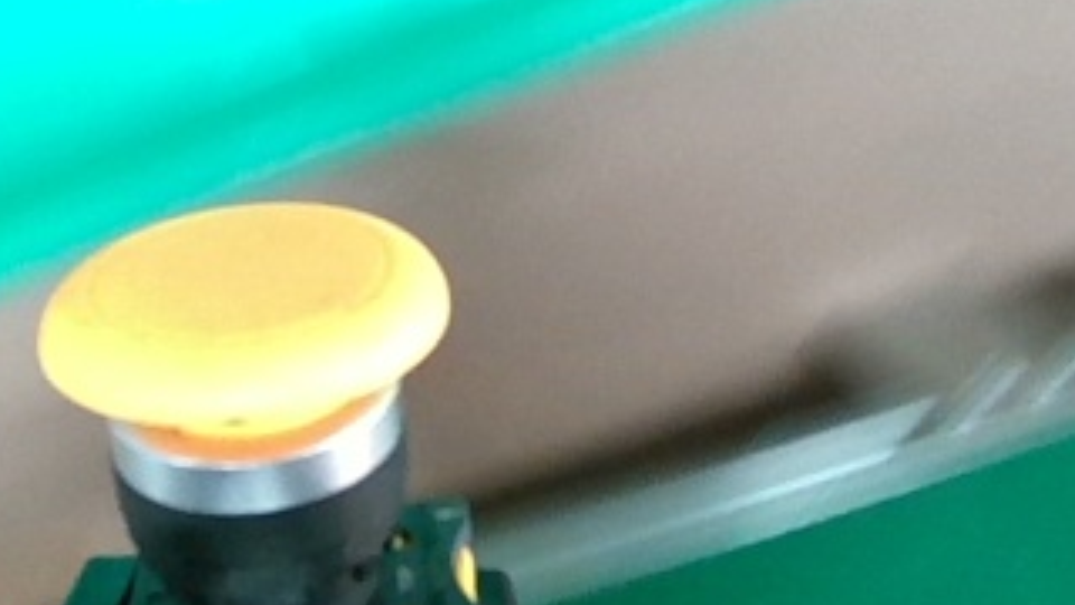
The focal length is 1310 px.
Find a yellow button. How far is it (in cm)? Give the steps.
Position in the image: (236, 324)
Opposite edges: (43, 345), (447, 300)
Size in the image = sqrt((447 - 43)**2 + (345 - 300)**2) = 406 px
Actual size ~ 3.9 cm
Depth = focal length * actual size / size in the image = 1310 * 3.9 / 406 = 12.6 cm
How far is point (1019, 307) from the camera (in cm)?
28.0
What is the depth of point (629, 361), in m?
0.29
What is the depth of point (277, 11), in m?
0.27
